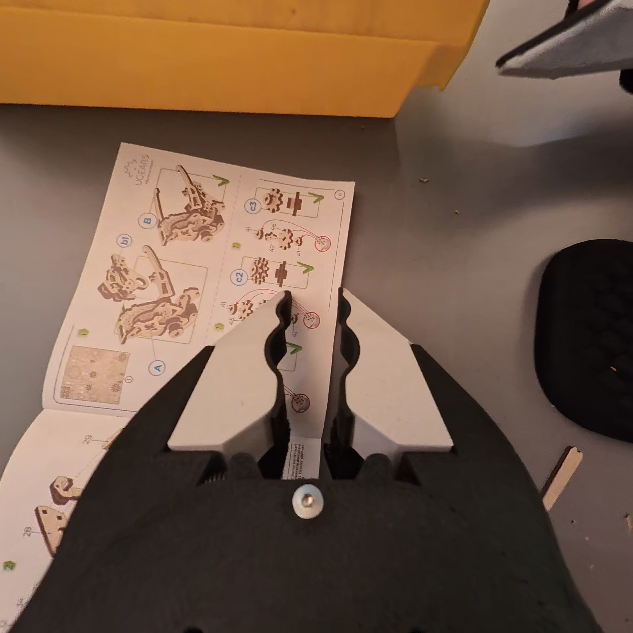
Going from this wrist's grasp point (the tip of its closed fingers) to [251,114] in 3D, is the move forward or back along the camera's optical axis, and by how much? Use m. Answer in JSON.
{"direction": "forward", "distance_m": 0.020}

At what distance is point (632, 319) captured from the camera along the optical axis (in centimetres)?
16.3

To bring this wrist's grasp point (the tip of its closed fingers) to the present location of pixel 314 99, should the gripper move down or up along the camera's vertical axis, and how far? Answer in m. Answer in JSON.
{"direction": "up", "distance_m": 0.119}

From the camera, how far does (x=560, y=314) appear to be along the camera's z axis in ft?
0.54

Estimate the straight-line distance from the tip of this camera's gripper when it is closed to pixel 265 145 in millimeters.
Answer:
103

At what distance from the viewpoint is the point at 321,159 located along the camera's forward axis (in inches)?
6.86

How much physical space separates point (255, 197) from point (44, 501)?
18.1 centimetres

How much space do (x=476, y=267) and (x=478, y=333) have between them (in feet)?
0.14

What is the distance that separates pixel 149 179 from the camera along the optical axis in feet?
0.51

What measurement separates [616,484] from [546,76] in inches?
8.96

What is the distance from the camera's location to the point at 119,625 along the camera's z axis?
0.123 ft

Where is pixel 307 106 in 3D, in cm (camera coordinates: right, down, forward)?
(-0.6, -13.3, 16.8)

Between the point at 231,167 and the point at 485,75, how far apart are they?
0.21 m

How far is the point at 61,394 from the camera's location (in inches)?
5.17

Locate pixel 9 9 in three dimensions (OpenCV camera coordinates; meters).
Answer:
(-0.126, -0.126, 0.109)

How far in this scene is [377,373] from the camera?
0.272ft

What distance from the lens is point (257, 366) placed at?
0.282 feet

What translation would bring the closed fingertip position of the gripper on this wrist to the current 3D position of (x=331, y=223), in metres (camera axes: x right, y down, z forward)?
(0.010, -0.044, 0.014)

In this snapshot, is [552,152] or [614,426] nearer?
[614,426]

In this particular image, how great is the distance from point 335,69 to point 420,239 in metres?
0.11

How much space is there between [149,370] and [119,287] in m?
0.05

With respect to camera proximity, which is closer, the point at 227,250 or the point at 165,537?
the point at 165,537

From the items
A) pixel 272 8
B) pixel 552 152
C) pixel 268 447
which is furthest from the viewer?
pixel 552 152

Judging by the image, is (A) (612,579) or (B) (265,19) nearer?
(B) (265,19)

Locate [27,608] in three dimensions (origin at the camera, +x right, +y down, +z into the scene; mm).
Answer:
(-46, 46, 42)

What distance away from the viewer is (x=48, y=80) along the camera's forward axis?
0.14 meters

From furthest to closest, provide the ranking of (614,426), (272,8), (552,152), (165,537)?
1. (552,152)
2. (614,426)
3. (272,8)
4. (165,537)
